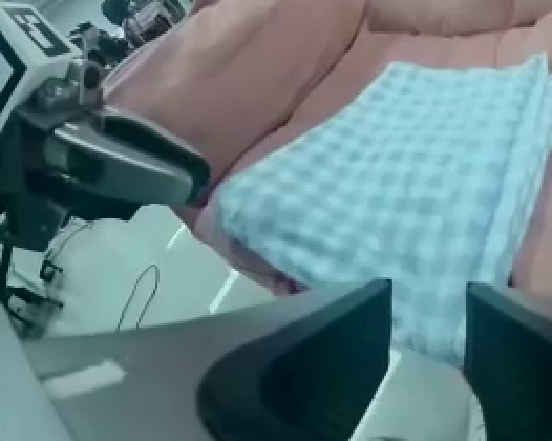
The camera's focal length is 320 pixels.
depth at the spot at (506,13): 252mm
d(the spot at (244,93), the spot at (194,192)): 127mm
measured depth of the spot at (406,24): 361mm
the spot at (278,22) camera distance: 344mm
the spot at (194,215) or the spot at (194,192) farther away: the spot at (194,215)
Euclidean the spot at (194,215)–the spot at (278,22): 234mm
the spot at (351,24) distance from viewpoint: 390mm
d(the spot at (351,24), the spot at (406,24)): 81mm
